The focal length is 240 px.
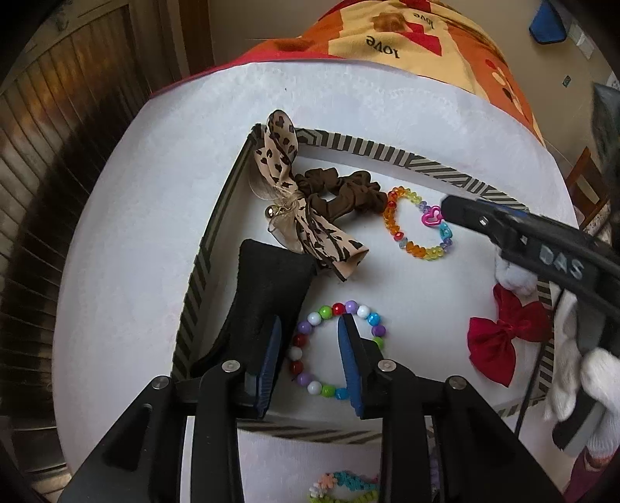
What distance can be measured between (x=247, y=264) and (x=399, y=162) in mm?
168

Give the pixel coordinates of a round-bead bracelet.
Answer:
(363,310)

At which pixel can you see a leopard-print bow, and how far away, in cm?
[286, 193], 17.7 cm

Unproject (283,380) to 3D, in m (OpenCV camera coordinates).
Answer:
(-0.017, 0.080, 0.143)

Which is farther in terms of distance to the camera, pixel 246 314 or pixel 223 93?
pixel 223 93

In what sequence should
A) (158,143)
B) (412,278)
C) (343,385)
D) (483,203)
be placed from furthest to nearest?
1. (158,143)
2. (412,278)
3. (343,385)
4. (483,203)

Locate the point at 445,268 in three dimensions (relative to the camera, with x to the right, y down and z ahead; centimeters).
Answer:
(12.2, 0.9, 18.9)

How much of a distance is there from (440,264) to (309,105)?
0.204 meters

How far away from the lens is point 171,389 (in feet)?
0.205

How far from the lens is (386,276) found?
18.0 cm

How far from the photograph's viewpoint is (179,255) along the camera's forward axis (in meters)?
0.167

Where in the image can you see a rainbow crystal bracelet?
(391, 216)

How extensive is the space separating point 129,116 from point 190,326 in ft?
1.439

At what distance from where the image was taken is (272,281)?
0.135 m

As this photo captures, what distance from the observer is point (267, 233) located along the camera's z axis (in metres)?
0.182

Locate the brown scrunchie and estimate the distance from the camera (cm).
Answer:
(344,193), 17.5 cm

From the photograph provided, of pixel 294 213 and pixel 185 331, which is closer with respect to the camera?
pixel 185 331

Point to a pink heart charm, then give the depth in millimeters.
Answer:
(432, 217), 198 millimeters

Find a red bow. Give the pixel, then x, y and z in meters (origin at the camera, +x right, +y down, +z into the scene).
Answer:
[503, 341], at (0.168, 0.071, 0.146)

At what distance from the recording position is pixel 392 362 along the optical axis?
7.9 cm

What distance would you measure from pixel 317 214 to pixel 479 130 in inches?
10.65

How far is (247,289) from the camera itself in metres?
0.133

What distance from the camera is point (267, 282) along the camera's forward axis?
0.442 ft
